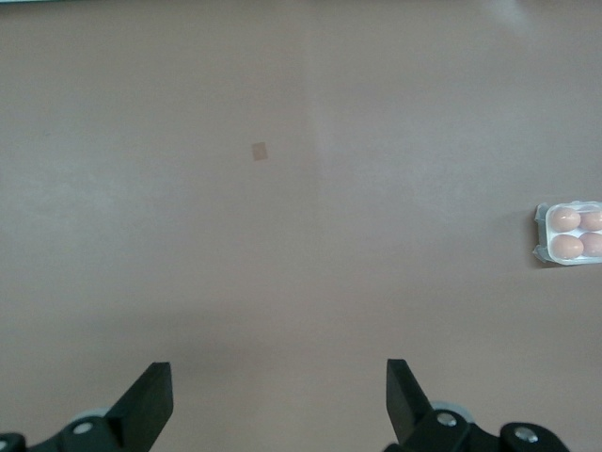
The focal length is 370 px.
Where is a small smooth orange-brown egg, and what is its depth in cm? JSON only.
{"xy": [567, 247], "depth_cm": 59.0}
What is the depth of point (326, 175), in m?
0.630
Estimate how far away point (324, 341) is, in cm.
63.3
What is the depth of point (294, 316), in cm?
63.1
